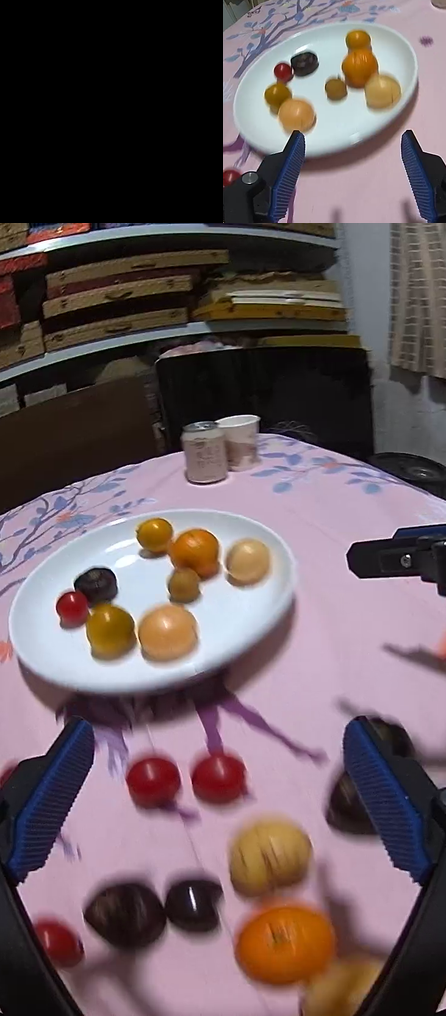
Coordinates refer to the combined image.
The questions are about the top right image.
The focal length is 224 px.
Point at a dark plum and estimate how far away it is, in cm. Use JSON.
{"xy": [304, 64], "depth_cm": 32.6}
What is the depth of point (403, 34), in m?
0.378
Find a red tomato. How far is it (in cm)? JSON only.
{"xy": [283, 72], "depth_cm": 32.2}
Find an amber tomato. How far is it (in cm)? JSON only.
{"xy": [277, 94], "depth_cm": 27.0}
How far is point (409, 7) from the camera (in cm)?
44.5
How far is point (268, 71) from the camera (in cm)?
35.0
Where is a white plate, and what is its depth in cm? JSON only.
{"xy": [389, 46], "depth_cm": 32.5}
